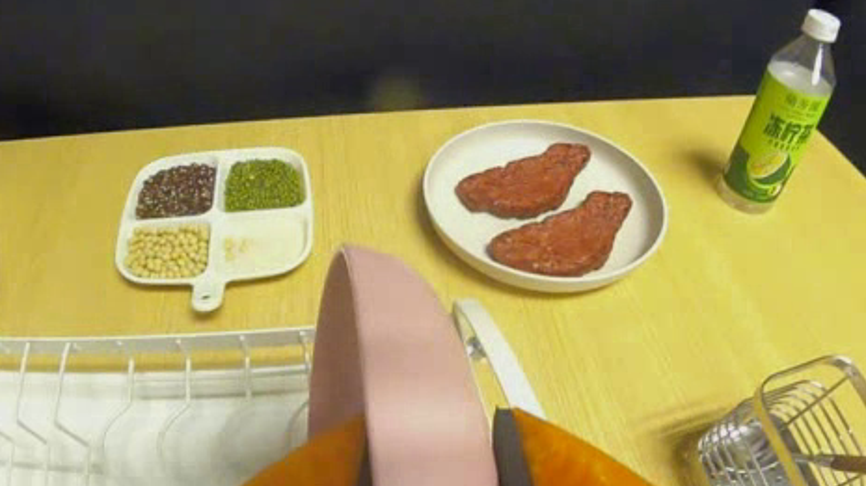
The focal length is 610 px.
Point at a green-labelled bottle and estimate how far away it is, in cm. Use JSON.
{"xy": [783, 123], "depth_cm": 45.3}
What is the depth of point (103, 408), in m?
0.295
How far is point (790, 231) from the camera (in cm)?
50.1
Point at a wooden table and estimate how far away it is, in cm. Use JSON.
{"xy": [732, 317], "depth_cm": 41.9}
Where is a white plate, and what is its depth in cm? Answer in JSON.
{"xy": [546, 205], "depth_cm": 48.4}
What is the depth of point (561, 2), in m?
0.654
